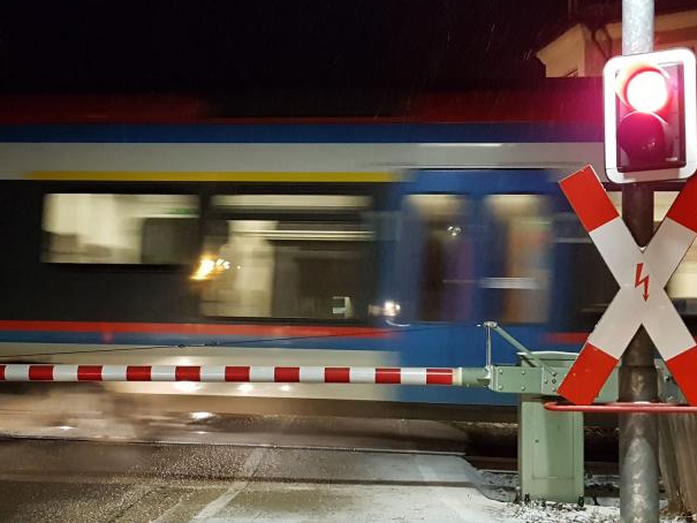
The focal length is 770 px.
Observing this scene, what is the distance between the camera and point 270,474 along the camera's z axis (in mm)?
6914

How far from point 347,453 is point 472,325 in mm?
1866

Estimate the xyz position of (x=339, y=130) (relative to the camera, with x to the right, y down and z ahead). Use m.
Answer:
(-0.10, -1.36, 8.02)

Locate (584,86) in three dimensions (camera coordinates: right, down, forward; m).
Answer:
(2.43, -1.79, 8.03)

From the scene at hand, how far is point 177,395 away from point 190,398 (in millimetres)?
143

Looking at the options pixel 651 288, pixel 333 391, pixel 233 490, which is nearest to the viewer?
pixel 651 288

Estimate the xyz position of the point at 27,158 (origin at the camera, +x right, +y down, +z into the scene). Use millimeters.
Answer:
(-3508, -1126, 8249)

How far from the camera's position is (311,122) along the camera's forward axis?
8.07m

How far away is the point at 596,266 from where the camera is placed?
25.5ft

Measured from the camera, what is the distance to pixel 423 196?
788 cm

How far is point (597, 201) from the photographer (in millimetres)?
4073

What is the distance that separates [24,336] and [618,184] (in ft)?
21.0

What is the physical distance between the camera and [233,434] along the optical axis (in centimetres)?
889

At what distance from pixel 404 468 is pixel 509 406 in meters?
1.37

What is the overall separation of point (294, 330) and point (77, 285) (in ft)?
7.85

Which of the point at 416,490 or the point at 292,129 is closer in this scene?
the point at 416,490

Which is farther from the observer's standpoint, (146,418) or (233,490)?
(146,418)

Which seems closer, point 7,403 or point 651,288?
point 651,288

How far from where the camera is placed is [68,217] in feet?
26.8

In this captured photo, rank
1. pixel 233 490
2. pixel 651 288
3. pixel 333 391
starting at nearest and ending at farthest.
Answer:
pixel 651 288 < pixel 233 490 < pixel 333 391

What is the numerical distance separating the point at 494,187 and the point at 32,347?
5.14 m

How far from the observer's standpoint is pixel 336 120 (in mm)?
8042

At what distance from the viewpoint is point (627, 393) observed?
13.5 feet
